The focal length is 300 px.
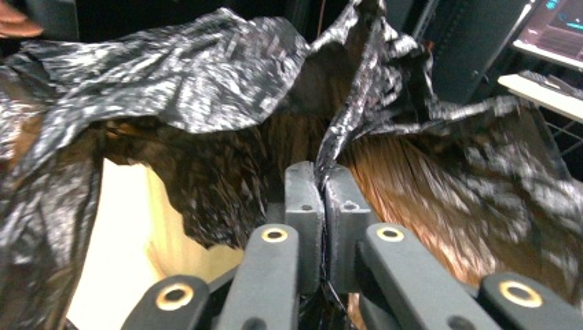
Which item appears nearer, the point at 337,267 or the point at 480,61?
the point at 337,267

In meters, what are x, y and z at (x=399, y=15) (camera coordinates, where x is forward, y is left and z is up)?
(1.391, -0.508, 0.698)

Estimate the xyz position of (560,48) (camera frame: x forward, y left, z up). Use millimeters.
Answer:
(1369, -1239, 535)

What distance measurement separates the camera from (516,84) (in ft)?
4.10

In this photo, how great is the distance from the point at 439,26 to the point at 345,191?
2069 mm

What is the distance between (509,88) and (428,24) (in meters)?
0.82

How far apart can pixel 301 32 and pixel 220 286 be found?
160.9 cm

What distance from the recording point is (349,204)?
0.08 metres

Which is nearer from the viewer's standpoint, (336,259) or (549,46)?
(336,259)

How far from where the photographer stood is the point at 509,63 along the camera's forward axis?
1551 millimetres

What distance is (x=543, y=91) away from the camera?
1.23 meters

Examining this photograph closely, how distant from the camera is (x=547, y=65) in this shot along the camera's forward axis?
1.44 m

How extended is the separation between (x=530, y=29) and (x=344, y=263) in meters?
1.88

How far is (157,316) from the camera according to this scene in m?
0.05

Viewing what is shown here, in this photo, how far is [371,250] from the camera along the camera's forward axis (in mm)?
66

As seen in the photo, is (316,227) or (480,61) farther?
(480,61)

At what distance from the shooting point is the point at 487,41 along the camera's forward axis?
1475 millimetres
